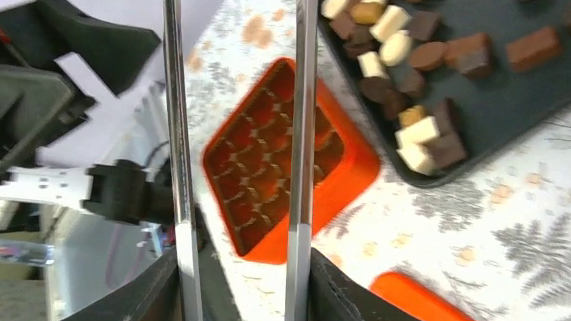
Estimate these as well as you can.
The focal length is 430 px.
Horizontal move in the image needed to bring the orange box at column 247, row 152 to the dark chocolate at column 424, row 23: right.
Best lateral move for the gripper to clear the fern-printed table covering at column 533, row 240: left.
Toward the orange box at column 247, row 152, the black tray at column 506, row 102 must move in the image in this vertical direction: down.
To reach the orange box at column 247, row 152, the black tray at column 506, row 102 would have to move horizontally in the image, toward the left.
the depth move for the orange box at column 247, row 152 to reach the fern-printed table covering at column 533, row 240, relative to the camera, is closer
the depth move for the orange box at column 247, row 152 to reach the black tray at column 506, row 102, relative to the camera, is closer
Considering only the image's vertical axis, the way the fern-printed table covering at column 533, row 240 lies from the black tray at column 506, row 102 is down.
